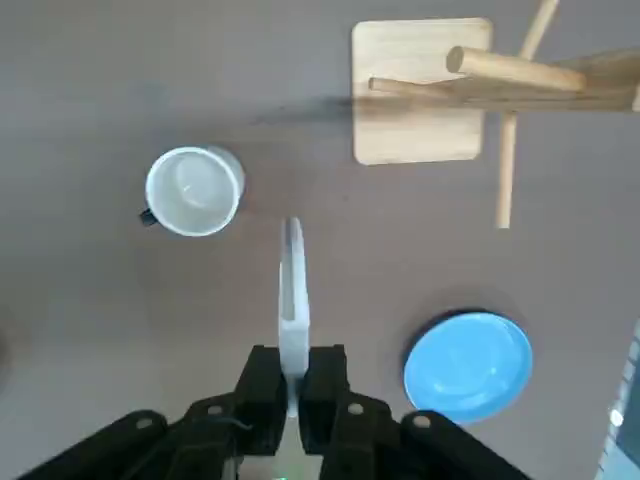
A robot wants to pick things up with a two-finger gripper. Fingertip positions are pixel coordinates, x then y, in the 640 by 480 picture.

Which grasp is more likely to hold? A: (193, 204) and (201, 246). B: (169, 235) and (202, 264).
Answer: A

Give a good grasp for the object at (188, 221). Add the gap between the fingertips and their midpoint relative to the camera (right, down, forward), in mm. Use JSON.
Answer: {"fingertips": [[177, 141], [197, 194]], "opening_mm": 60, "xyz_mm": [-148, -83, 423]}

